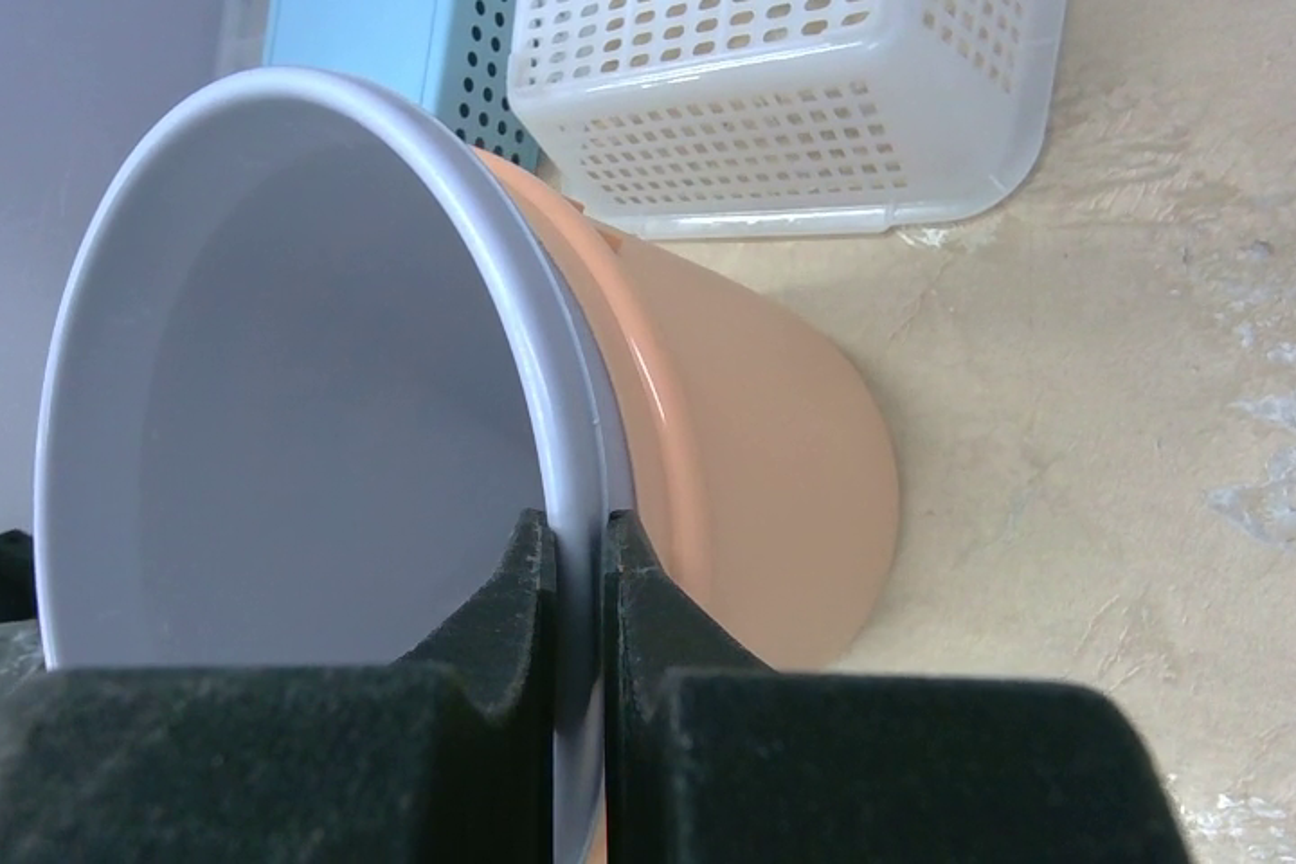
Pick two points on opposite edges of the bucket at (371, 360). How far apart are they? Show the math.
Real size ≈ 32.3 cm
Edges: (58, 317), (858, 622)
Apparent size = √((858 − 58)² + (622 − 317)²) = 856 px
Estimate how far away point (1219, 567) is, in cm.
29.8
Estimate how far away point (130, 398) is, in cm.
24.1
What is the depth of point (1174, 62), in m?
0.31
